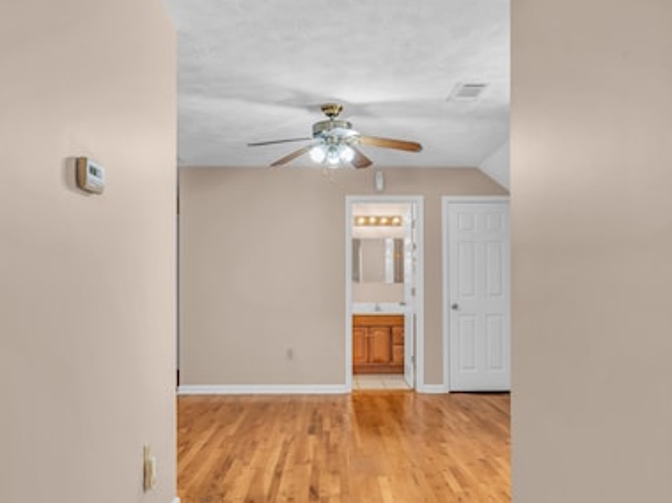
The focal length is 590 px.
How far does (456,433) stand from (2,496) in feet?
11.6

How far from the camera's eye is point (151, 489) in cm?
232

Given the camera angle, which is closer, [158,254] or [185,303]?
[158,254]

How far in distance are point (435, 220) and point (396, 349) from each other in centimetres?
187

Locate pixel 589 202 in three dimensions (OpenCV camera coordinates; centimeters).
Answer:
(62, -12, 146)

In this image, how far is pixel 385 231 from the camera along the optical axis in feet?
25.7

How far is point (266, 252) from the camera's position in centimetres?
596

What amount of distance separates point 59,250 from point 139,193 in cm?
72

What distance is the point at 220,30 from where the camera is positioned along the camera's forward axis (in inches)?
113

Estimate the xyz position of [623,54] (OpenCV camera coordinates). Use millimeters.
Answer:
(617, -423, 1294)

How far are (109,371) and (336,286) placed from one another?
4.07m

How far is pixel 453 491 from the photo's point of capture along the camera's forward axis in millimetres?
3023

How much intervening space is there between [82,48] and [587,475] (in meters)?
1.81

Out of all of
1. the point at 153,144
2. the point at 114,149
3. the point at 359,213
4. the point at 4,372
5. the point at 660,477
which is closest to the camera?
the point at 660,477

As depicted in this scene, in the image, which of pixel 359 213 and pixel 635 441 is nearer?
pixel 635 441

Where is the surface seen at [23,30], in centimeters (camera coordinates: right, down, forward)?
(-74, -52, 143)

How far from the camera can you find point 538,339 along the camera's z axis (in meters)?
1.80

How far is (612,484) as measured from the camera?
50.8 inches

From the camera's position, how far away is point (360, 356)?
7.06 meters

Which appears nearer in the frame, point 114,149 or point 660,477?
point 660,477

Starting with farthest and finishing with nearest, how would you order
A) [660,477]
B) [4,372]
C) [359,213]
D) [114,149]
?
[359,213] > [114,149] > [4,372] > [660,477]

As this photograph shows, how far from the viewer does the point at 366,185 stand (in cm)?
598

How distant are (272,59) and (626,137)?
230cm
